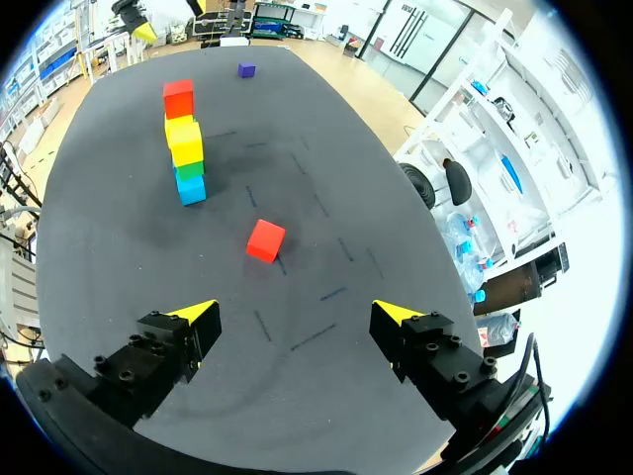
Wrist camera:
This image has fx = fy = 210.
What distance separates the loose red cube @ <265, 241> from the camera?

202 mm

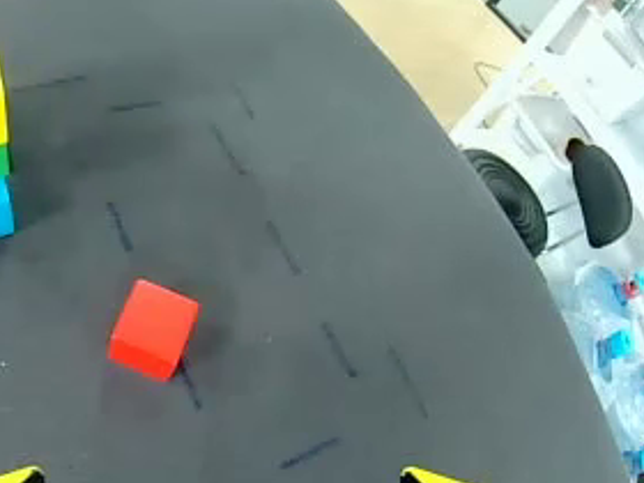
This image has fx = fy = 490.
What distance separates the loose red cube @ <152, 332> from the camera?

190 mm

